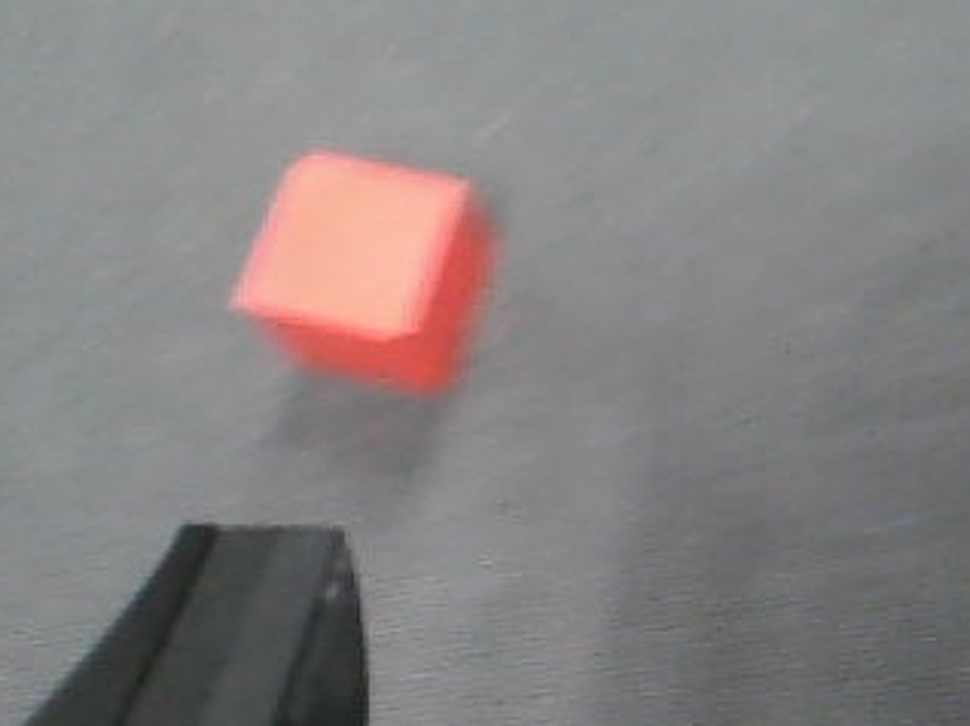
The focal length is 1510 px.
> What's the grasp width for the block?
2.0 inches
